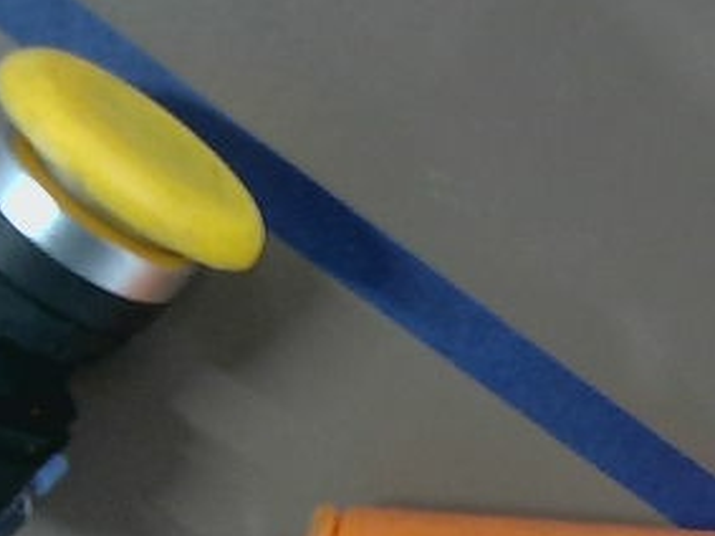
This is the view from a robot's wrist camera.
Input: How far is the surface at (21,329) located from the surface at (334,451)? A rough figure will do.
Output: 52 millimetres
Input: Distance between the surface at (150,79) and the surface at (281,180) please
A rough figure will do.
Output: 23 millimetres
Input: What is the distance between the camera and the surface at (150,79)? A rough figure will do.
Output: 177 millimetres
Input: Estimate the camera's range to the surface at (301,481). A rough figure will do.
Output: 184 millimetres
